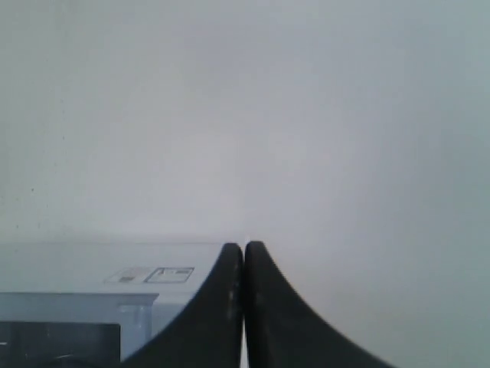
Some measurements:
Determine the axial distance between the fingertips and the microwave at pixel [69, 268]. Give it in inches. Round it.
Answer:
Approx. 12 in.
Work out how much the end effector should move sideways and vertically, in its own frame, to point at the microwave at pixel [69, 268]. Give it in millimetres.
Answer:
Move 219 mm to the left and 219 mm down.
